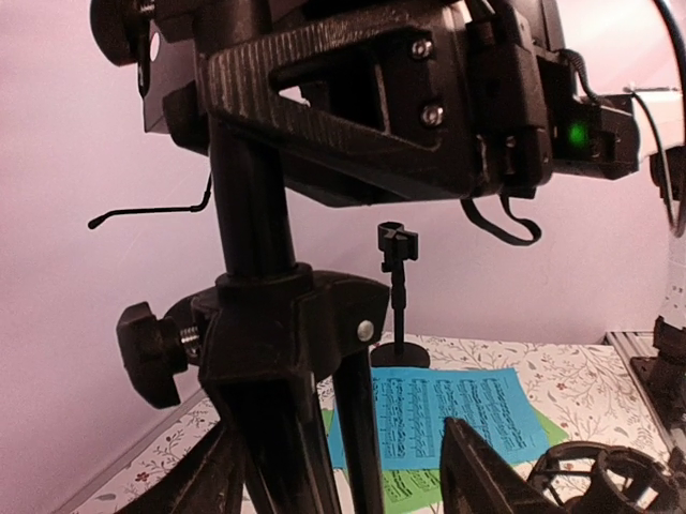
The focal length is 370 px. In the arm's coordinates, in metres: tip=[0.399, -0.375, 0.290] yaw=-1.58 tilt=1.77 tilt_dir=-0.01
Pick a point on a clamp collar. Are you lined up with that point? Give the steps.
Clamp collar: pixel (288, 332)
Where the gripper would land, going straight down: (341, 437)
Gap right in the image ≈ -0.009 m
Gap up in the image ≈ -0.013 m (as if seen from straight overhead; perspective puts the point's pixel above the landing spot)
Image right, in the arm's axes = (cos(yaw), sin(yaw)) = (cos(-1.58), sin(-1.58)) = (-0.009, -1.000)
Image up, in the arm's axes = (-sin(yaw), cos(yaw)) = (1.000, -0.009)
Move = gap right * image right + gap up * image up = -0.009 * (-0.009, -1.000) + (-0.013) * (1.000, -0.009) = (-0.013, 0.009) m
New position = tip + move = (0.399, -0.375) + (-0.013, 0.009) = (0.386, -0.366) m
Distance to move = sqrt((-0.013)^2 + 0.009^2) = 0.016 m
Lined up (within 0.02 m)? 0.016 < 0.02, so yes
